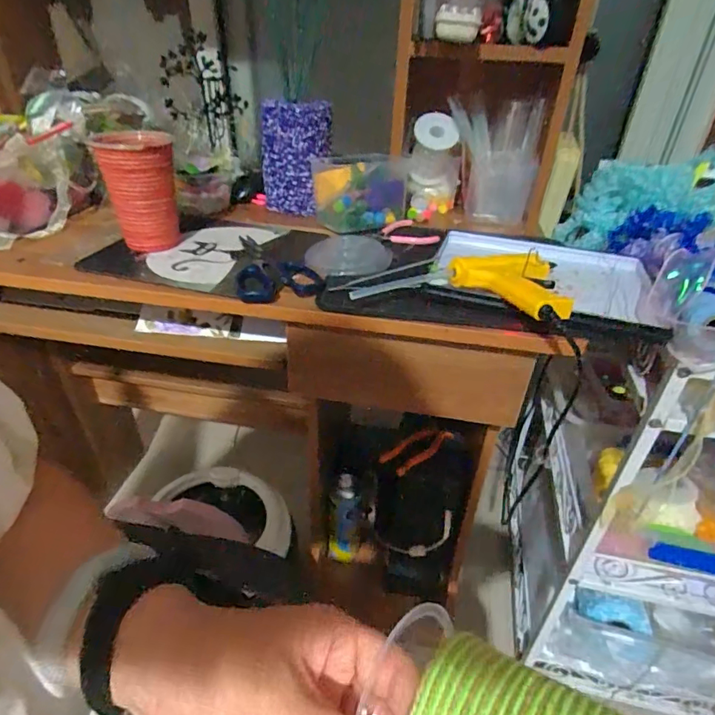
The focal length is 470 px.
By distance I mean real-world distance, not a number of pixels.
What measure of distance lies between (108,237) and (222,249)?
15.7 centimetres

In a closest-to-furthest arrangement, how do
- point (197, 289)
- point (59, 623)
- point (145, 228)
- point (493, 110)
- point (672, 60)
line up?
point (59, 623)
point (197, 289)
point (145, 228)
point (493, 110)
point (672, 60)

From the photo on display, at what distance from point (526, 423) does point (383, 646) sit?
78.3 centimetres

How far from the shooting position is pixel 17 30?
700mm

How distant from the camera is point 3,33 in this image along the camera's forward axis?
2.300ft

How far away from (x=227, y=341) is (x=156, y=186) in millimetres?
196

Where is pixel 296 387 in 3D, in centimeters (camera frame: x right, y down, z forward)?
(-7.7, 3.8, 58.7)

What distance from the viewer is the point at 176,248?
1.893ft

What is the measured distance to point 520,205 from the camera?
0.734m

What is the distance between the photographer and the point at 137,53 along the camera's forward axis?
0.743 metres

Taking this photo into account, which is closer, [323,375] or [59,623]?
[59,623]

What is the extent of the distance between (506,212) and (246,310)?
1.567ft

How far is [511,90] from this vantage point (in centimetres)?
67.2

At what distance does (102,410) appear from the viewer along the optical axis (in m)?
1.045

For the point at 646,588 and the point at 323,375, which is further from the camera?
the point at 646,588

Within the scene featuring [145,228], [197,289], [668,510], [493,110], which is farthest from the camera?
[493,110]

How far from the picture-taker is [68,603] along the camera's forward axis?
0.235 m

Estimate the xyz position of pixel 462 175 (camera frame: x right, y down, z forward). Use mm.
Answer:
(163, -282, 722)

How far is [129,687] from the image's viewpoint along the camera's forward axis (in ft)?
0.696

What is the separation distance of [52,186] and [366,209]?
420 mm

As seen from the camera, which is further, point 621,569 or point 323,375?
point 621,569

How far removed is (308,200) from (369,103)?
0.196m

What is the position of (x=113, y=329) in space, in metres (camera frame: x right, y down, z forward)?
(-0.319, -0.037, 0.610)
